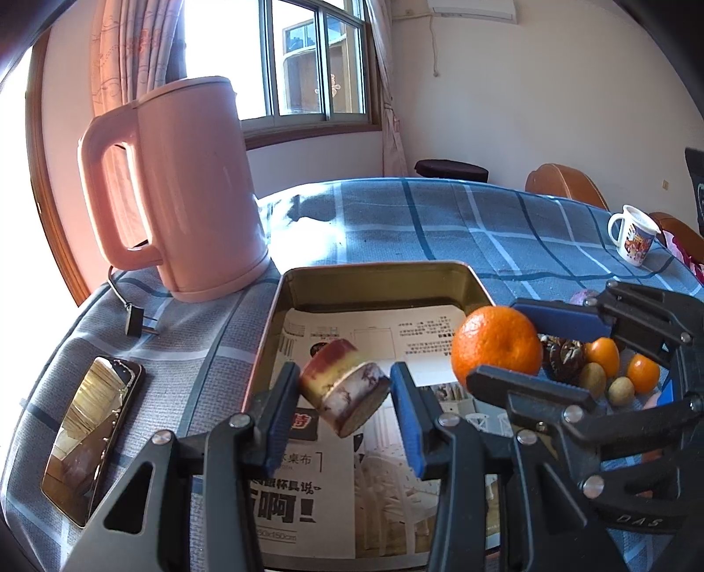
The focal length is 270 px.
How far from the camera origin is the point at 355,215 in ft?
1.139

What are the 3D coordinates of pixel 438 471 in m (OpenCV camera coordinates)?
(0.027, 0.049, 0.062)

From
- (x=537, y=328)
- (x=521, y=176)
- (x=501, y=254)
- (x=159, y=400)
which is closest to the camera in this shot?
(x=537, y=328)

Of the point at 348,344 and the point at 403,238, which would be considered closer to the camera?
the point at 348,344

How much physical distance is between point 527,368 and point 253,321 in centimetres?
20.0

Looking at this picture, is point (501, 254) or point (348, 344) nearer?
point (348, 344)

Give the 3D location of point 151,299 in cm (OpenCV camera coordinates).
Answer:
(-22.6, -0.2, 25.7)

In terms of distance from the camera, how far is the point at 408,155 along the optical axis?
2.237 metres

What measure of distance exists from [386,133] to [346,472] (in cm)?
244.6

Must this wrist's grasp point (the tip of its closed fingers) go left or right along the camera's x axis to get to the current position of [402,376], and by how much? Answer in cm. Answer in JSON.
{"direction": "right", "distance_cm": 2.3}

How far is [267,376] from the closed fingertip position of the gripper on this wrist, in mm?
49

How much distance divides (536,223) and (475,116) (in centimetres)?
219.1

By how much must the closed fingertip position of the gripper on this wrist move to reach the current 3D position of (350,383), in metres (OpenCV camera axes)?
(0.003, -0.003, -0.032)

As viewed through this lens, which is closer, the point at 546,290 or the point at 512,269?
the point at 546,290

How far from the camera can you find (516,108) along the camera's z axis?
148.7 cm

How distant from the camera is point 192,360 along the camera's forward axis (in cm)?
18.6

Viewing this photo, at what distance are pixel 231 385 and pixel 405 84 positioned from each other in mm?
2706

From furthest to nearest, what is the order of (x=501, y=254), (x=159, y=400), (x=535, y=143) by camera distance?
(x=535, y=143) → (x=501, y=254) → (x=159, y=400)

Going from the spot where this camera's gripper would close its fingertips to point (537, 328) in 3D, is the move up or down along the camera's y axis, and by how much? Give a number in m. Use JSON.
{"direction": "up", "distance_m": 0.020}

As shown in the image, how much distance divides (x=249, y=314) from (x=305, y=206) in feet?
0.655

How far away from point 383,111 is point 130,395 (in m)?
2.472

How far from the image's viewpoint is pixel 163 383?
0.168 metres

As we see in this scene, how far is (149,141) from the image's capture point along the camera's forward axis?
160 mm

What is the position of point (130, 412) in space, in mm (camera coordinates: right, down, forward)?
(-166, 87, 146)

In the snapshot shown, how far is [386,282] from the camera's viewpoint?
0.216 meters

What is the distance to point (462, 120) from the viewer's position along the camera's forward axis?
1.820 meters

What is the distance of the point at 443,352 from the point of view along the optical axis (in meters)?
0.187
